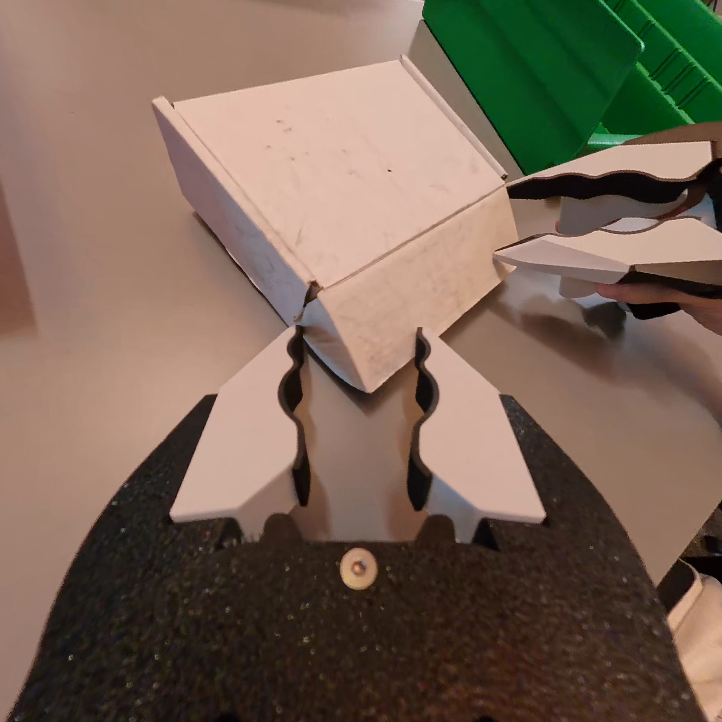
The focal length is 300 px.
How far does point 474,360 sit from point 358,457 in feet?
0.33

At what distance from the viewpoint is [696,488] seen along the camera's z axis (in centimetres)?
20.6

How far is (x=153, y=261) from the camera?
6.45 inches

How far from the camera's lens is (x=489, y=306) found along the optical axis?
0.22m

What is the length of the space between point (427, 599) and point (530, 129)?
36.2cm

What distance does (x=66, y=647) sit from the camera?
0.146 ft

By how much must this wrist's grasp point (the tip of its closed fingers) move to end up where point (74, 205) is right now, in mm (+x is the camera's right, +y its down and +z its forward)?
(-154, -69, 10)

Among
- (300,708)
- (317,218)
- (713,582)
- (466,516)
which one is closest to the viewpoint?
(300,708)

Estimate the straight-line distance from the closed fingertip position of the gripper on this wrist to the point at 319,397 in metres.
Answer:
0.04

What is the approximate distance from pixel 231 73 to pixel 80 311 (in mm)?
219

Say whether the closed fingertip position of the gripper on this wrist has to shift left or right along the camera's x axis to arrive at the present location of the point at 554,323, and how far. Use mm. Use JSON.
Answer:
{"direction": "right", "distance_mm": 146}

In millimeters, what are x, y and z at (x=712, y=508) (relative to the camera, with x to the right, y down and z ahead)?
(235, 99, 203)

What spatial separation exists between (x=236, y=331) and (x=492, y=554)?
0.15m

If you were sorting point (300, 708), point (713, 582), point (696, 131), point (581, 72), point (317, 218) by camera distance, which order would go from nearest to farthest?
point (300, 708), point (317, 218), point (696, 131), point (581, 72), point (713, 582)

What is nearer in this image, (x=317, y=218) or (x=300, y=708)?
(x=300, y=708)

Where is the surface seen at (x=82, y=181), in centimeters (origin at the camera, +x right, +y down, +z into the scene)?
(-15.6, -10.0, 16.9)

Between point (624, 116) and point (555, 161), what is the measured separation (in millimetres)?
203

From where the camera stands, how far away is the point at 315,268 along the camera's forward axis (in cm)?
12.5

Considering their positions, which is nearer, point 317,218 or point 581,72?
point 317,218

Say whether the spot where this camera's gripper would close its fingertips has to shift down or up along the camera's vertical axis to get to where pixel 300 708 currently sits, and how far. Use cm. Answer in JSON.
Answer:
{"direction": "down", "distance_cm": 5.7}

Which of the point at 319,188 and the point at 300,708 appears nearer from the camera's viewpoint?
the point at 300,708

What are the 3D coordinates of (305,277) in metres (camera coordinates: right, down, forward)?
(-0.022, -0.033, 0.122)

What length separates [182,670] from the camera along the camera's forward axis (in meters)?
0.04

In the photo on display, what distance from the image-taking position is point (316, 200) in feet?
0.45

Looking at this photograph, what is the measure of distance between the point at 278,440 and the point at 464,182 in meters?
0.17

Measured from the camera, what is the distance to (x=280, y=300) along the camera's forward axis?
0.15m

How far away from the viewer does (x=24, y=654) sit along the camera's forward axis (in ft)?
0.33
